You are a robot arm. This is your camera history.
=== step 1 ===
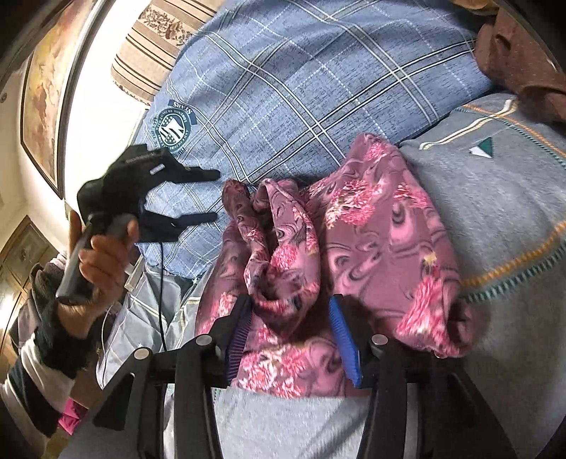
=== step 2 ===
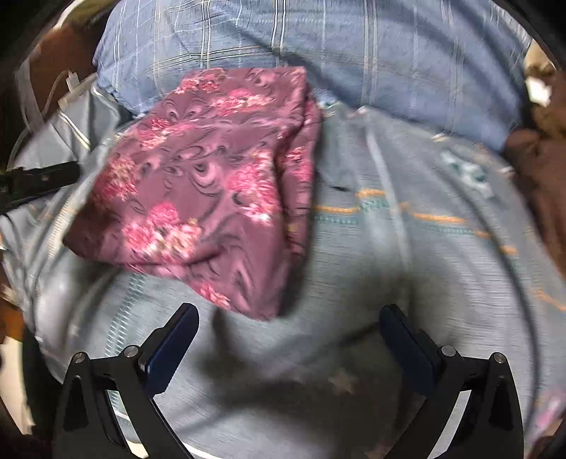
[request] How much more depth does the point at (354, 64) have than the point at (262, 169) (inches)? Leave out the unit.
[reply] 4.4
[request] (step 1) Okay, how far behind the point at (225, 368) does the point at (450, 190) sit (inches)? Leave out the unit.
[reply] 2.3
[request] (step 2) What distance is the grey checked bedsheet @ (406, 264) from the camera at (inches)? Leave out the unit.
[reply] 4.8
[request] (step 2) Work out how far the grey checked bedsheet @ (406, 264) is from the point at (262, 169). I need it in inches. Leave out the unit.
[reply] 4.4
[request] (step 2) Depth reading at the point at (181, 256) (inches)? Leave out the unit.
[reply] 5.1
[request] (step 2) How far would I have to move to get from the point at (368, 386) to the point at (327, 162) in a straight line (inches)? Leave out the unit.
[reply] 6.5
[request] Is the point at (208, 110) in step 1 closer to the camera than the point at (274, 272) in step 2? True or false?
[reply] False.
